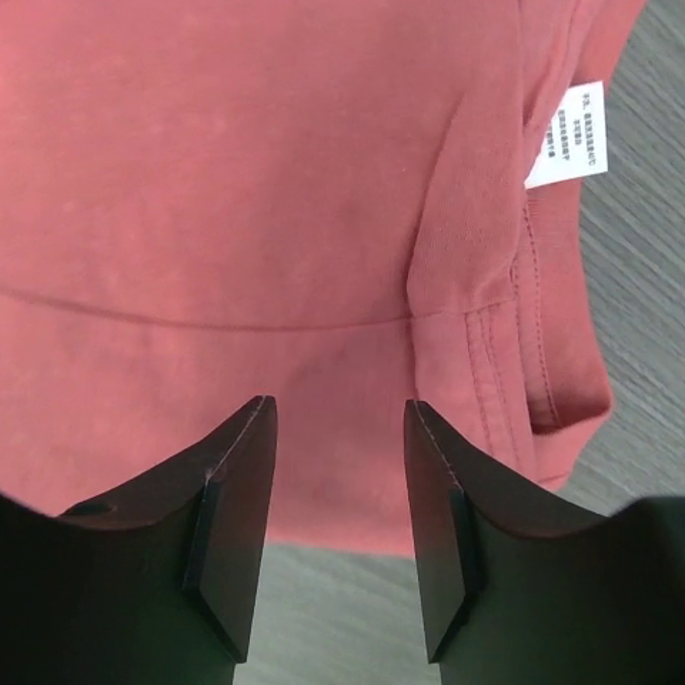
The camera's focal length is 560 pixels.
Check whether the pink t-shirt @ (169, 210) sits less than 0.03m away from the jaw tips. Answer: no
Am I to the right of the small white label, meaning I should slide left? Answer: no
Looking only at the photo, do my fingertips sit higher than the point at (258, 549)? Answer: Yes.
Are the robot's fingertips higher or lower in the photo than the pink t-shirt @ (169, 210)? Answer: Lower.
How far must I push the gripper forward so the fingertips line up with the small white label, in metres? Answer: Approx. 0.070m.
